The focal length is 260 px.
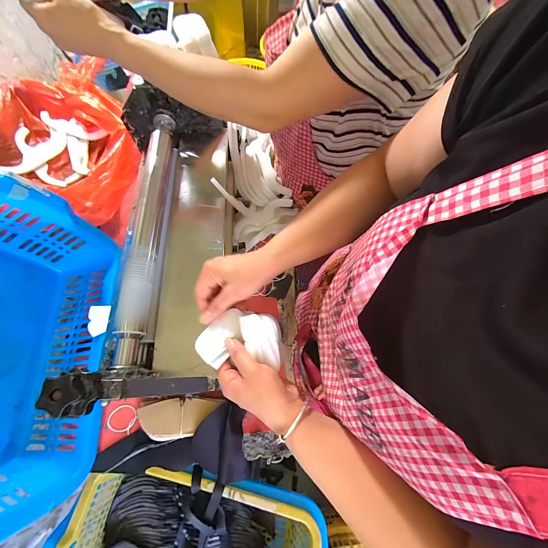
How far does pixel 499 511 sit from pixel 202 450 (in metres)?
0.490

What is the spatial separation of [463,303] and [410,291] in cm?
3.4

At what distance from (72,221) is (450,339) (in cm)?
65.9

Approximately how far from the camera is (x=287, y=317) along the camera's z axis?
60.6cm

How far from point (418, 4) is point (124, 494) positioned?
968 millimetres

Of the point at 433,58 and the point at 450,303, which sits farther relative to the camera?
the point at 433,58

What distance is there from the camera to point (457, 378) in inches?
6.43

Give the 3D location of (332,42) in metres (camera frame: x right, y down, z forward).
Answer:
(0.064, -0.253, 0.279)

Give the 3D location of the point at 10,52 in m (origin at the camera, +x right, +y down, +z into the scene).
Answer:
(-0.691, -0.580, 0.669)

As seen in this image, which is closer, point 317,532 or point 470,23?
point 470,23

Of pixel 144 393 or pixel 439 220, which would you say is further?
pixel 144 393

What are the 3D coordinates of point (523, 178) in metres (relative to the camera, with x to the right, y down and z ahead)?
(0.134, -0.051, 0.137)

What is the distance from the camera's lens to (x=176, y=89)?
13.28 inches

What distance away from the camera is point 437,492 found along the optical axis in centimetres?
16.8

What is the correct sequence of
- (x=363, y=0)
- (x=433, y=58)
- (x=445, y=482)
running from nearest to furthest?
(x=445, y=482), (x=363, y=0), (x=433, y=58)

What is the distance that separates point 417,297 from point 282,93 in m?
0.286

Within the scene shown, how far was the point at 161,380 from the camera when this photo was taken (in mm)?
322

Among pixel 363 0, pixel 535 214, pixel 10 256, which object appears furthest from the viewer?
pixel 10 256

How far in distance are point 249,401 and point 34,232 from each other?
0.583m

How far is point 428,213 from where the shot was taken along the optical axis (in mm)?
181

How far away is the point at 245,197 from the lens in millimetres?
605

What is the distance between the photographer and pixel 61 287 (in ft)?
2.032

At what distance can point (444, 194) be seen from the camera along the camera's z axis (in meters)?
0.178
